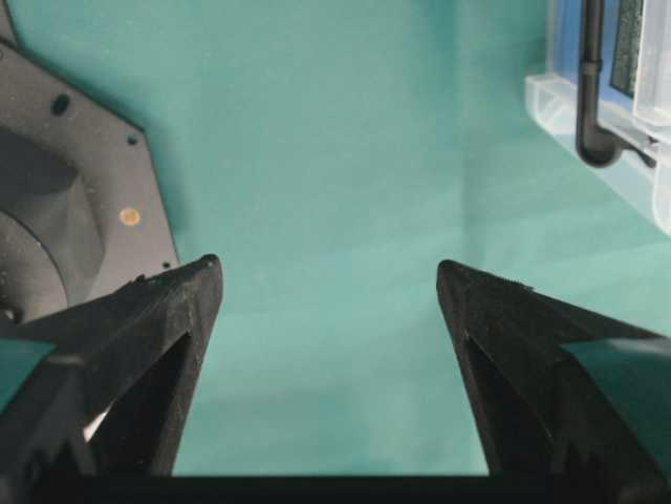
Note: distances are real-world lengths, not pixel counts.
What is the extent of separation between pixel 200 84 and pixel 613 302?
0.33 m

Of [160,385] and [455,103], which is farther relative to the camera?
[455,103]

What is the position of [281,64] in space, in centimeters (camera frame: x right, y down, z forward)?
(-3.0, -9.7, 39.1)

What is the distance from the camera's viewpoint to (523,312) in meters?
0.12

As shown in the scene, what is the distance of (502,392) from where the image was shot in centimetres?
13.6

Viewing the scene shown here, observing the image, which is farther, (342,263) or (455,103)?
(342,263)

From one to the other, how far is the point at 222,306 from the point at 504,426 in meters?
0.34

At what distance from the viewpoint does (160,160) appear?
40.6cm

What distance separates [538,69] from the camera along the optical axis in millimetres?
413

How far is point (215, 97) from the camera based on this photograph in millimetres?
394

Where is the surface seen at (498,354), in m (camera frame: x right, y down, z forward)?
(0.033, 0.024, 0.134)

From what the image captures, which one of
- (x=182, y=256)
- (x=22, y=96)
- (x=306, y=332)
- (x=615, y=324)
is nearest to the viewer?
(x=615, y=324)

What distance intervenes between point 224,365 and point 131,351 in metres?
0.37

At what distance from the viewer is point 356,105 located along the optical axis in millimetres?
407

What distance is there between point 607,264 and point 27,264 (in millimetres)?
379

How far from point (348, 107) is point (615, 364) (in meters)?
0.33

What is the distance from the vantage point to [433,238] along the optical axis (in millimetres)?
455

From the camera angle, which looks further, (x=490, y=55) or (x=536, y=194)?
(x=536, y=194)

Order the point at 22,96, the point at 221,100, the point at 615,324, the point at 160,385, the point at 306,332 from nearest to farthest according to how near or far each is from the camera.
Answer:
the point at 615,324
the point at 160,385
the point at 22,96
the point at 221,100
the point at 306,332

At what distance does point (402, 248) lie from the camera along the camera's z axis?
45.5cm

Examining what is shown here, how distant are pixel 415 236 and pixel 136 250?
180mm

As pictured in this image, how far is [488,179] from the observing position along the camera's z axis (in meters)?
0.44

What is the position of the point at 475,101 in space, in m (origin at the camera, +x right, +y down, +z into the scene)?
(0.087, -0.081, 0.416)
